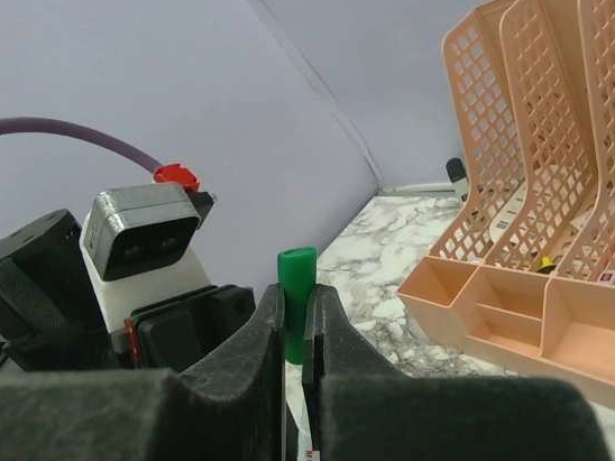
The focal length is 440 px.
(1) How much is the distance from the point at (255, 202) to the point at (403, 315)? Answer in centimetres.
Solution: I get 37.0 cm.
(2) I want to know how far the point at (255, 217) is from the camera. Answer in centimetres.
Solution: The depth is 84.3 cm.
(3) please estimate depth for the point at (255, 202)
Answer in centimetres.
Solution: That's 84.1 cm.
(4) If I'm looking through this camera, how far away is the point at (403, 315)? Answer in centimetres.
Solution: It's 61.0 cm away.
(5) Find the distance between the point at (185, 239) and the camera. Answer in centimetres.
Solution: Approximately 21.7 cm.
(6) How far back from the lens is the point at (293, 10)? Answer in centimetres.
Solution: Roughly 78.8 cm from the viewpoint.
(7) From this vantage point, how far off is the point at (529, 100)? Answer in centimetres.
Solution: The point at (529, 100) sits about 48.8 cm away.
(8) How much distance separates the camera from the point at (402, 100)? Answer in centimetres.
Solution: About 75.8 cm from the camera.
